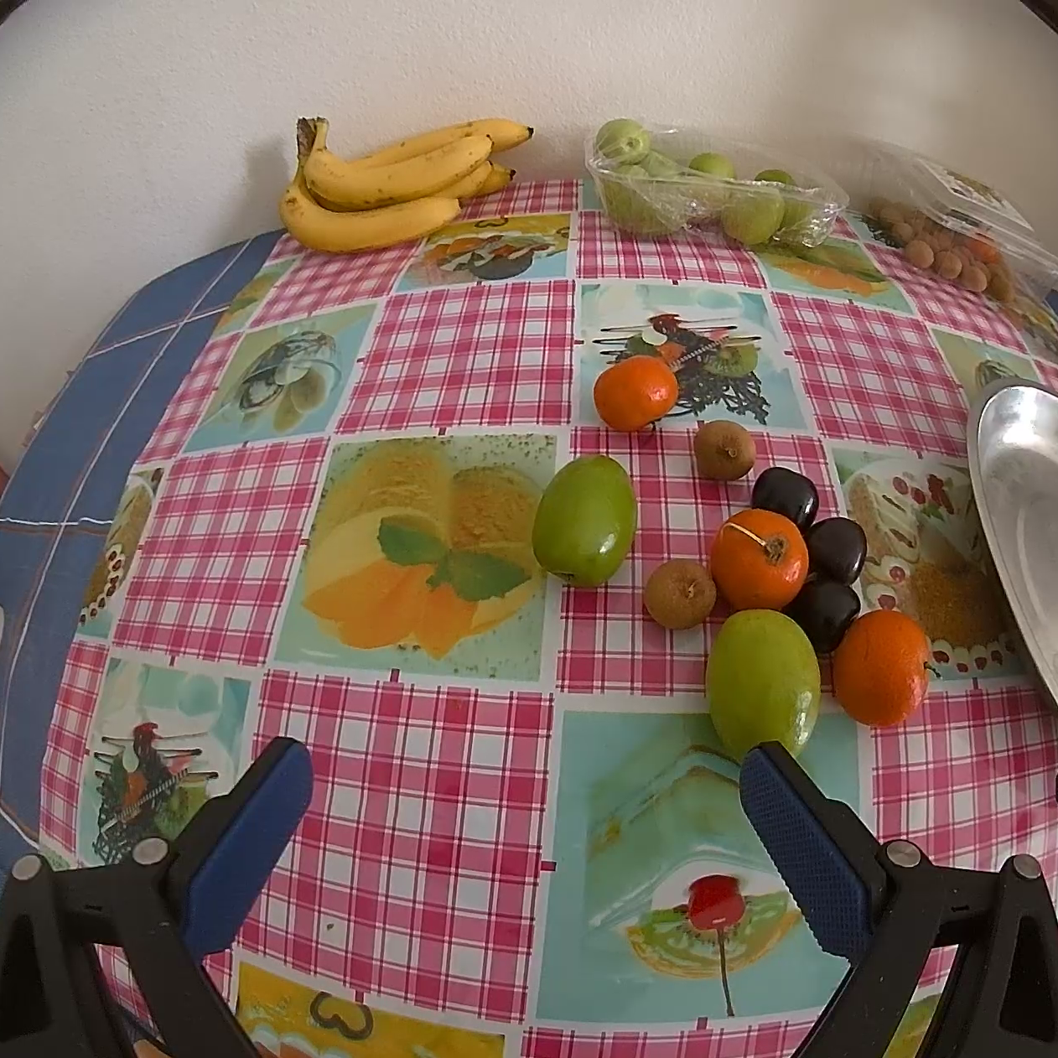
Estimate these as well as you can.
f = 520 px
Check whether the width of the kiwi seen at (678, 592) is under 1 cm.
No.

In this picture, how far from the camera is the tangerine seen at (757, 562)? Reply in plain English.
16.0 cm from the camera.

